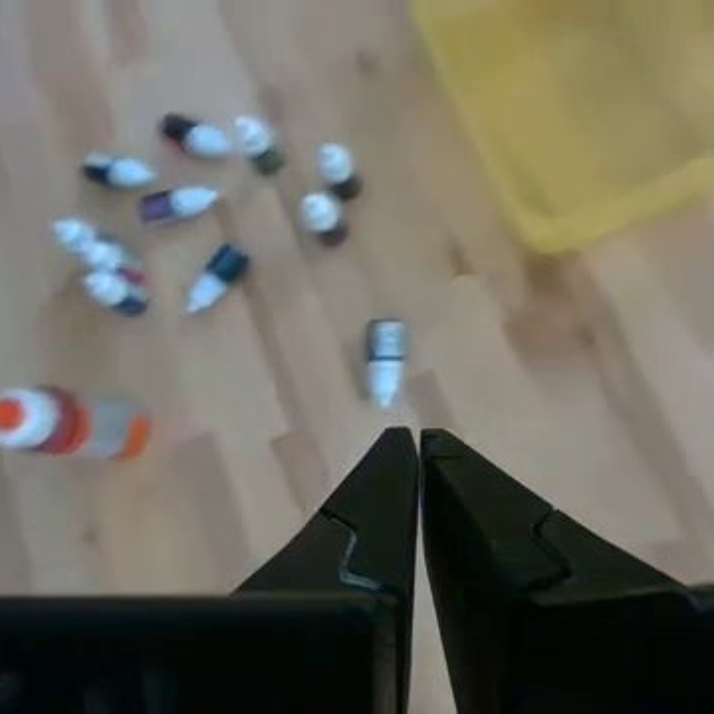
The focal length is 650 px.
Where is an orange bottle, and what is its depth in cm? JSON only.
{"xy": [40, 419], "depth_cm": 30.0}
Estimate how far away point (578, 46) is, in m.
0.386
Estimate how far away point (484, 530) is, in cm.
7.3
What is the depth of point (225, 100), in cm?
42.5
